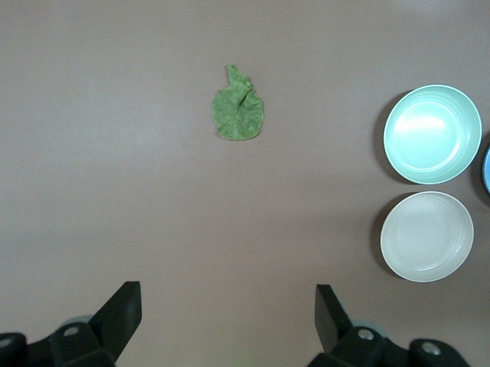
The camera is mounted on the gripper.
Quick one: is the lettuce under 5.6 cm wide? no
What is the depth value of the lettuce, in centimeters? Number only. 60
